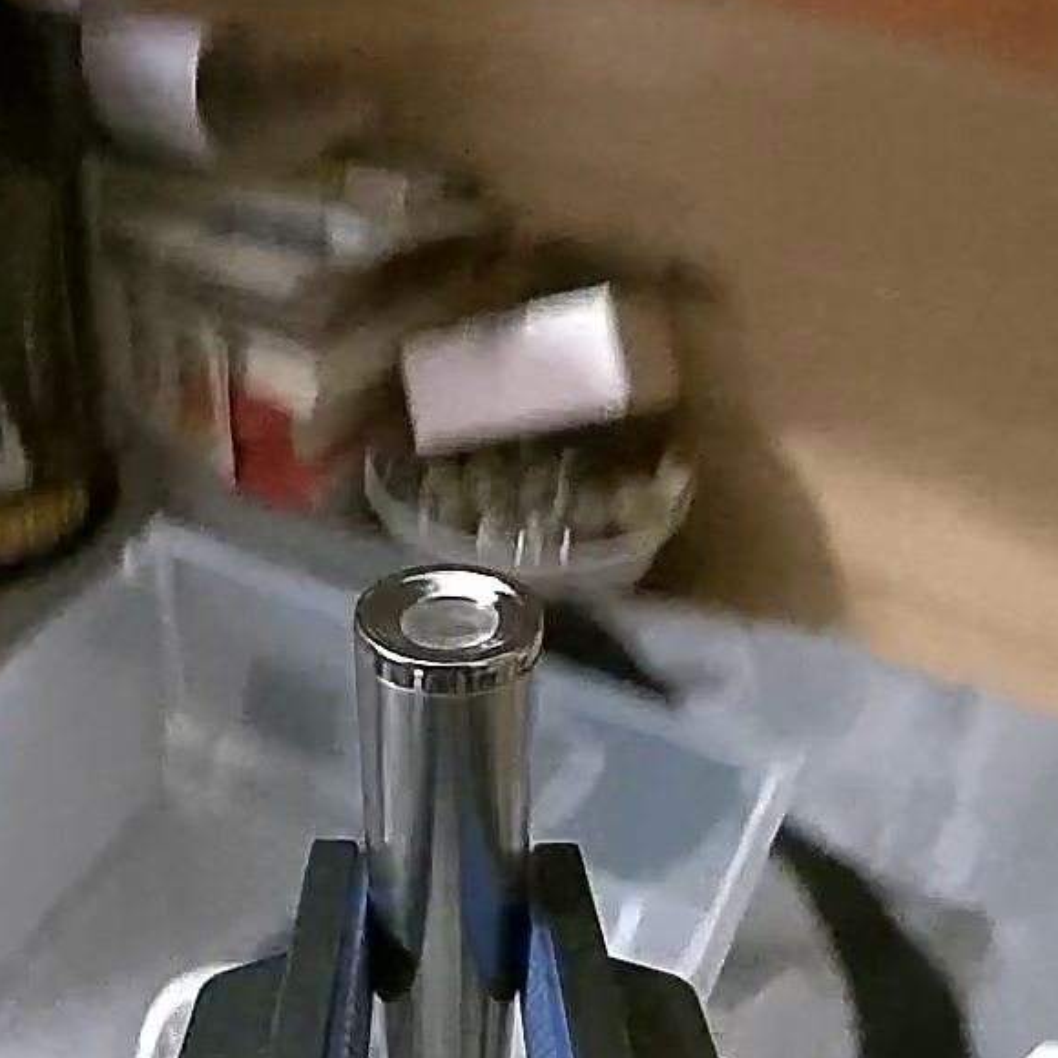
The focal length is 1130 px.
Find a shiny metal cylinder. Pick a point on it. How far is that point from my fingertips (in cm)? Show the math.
Where the fingertips would meet: pixel (440, 920), depth ≈ 12.9 cm
Shiny metal cylinder: pixel (442, 838), depth ≈ 10.2 cm
Forward = object depth − fingertip depth = 10.2 − 12.9 = -2.7 cm
Right of the fingertips ≈ 0.0 cm
Down from the fingertips ≈ -1.6 cm
Distance = √(forward² + right² + down²) = √((-2.7)² + 0.0² + (-1.6)²) = 3.1 cm
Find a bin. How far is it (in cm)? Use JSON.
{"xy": [26, 838], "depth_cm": 25.1}
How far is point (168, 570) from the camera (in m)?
0.27
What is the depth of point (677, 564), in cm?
42.4
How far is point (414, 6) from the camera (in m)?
0.36
